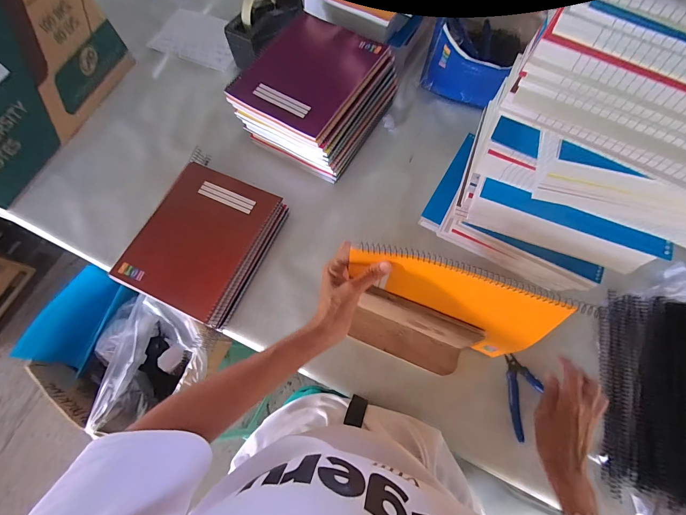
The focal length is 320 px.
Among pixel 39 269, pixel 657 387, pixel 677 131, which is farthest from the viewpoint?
pixel 39 269

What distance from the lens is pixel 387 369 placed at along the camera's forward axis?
1.647ft

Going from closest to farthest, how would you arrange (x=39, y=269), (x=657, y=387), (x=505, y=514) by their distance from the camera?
(x=657, y=387)
(x=505, y=514)
(x=39, y=269)

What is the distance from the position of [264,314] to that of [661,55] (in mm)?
534

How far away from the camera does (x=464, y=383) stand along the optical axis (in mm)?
495

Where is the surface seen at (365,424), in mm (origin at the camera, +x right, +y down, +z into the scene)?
(27, 208, 395)

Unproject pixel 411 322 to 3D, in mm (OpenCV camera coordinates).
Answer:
(109, 104, 509)

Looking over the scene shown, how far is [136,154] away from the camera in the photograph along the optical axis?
0.62m

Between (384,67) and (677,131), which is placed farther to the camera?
(384,67)

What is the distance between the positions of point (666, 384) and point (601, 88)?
19.01 inches

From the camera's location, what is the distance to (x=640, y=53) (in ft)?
0.70

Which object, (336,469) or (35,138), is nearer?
(336,469)

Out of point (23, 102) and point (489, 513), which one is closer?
point (23, 102)

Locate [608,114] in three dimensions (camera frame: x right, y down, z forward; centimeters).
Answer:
(19.3, -10.4, 23.3)

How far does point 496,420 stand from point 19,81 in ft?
3.11

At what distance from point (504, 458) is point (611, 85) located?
47.3cm

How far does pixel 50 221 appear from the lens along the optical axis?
0.59 m

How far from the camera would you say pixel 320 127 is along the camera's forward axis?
53.0 cm

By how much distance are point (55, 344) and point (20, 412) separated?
3.062 feet

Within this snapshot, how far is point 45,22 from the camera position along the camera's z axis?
53.4 cm

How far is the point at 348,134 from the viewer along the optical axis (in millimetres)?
574

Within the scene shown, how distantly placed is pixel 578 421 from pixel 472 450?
14.6 cm

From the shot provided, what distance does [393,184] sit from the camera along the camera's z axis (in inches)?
23.90
